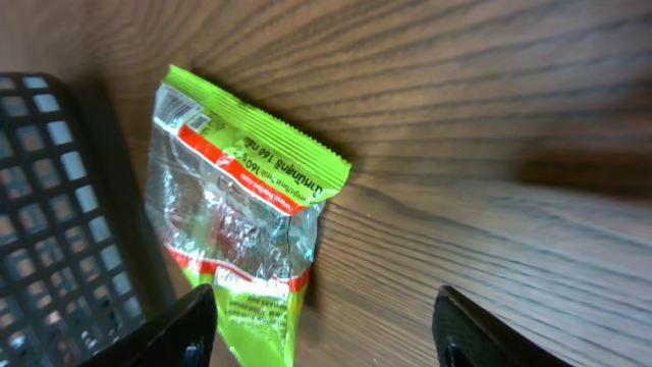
Input: Forward distance along the approach axis, fingertips to the green packet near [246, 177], in inches?
Output: 3.1
Input: Which way is the green packet from the gripper, left or right?
Output: left
